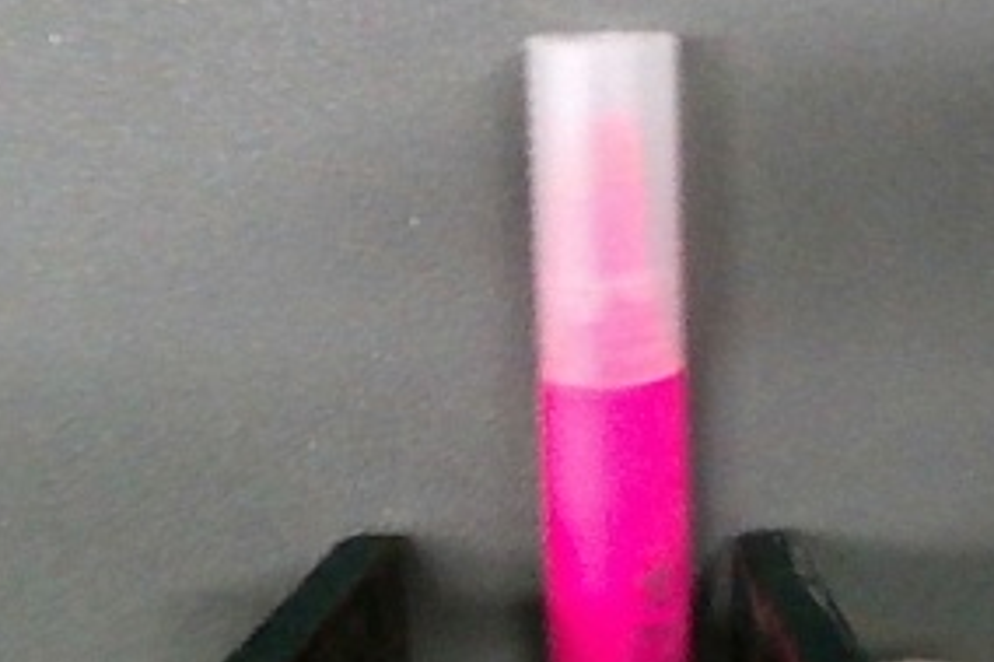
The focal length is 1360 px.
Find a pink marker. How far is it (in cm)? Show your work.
Position in the image: (614, 443)
Endpoints: (539, 504), (690, 499)
Span in pixels = √((690 - 539)² + (504 - 499)²) = 151 px
Real span ≈ 1.6 cm
Distance from the camera = focal length · real span / span in pixels = 1360 · 1.6 / 151 = 14.4 cm
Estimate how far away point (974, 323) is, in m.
0.148
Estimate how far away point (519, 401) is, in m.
0.150
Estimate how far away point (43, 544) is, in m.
0.152
